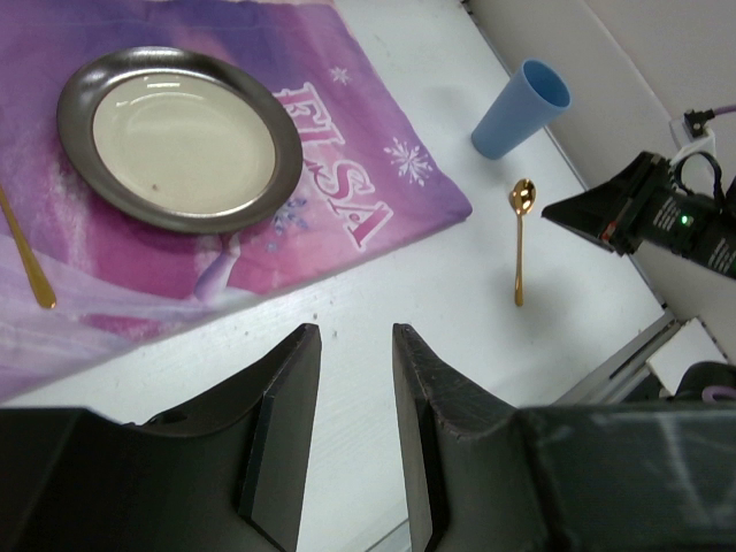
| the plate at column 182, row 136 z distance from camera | 0.454 m |
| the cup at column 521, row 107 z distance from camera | 0.596 m |
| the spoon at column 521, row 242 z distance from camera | 0.636 m |
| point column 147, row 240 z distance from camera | 0.398 m |
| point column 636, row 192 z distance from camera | 0.448 m |
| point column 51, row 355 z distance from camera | 0.326 m |
